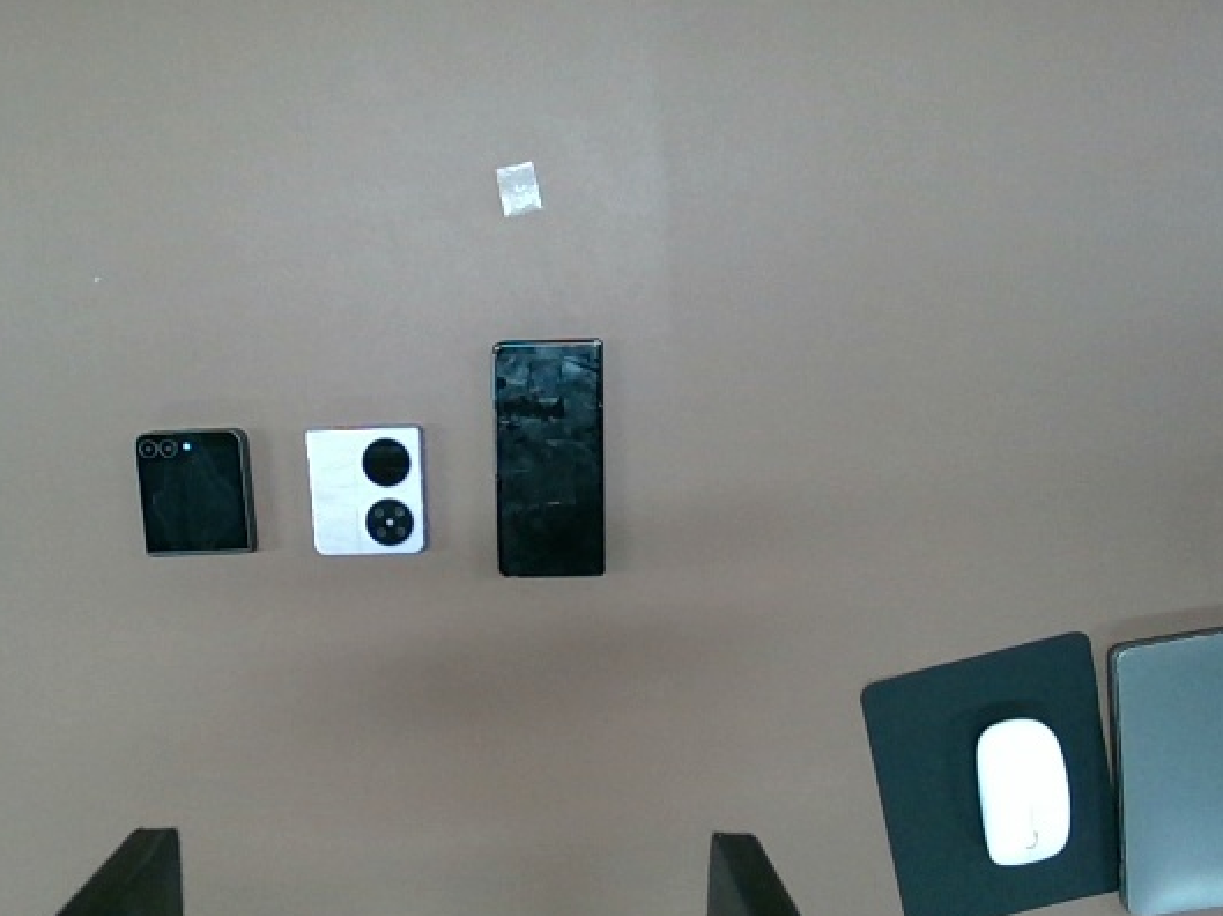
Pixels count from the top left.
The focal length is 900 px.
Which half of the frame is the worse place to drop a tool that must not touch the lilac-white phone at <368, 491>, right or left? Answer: Left.
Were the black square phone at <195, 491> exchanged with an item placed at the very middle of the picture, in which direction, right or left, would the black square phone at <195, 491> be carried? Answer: Right.
